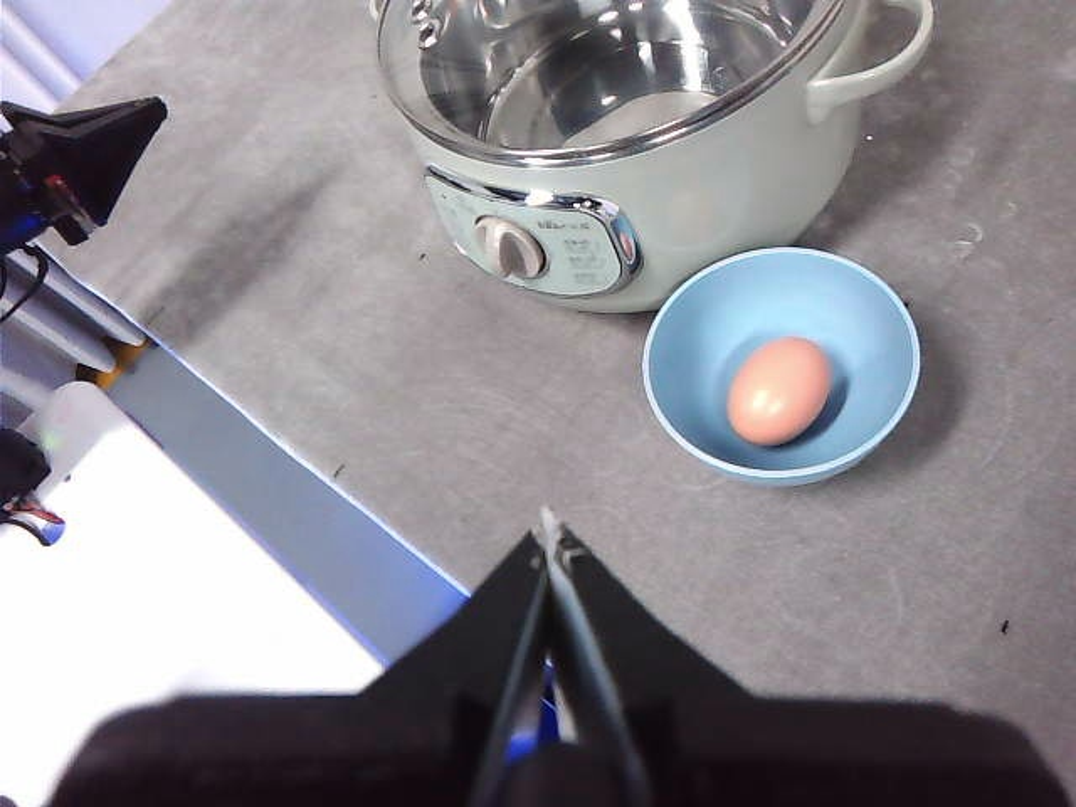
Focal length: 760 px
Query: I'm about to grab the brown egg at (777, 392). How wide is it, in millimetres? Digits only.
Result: 42
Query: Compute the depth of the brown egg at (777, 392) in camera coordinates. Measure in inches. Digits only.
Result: 14.0
